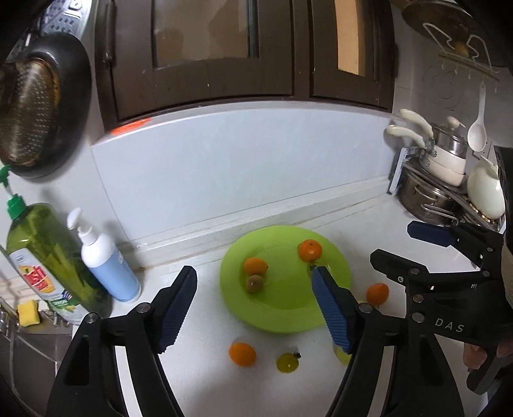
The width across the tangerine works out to 4.1 centimetres.
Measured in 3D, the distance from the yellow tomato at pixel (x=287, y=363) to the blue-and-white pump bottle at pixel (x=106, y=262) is 27.3 centimetres.
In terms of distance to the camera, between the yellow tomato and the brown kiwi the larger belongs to the brown kiwi.
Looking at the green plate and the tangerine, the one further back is the tangerine.
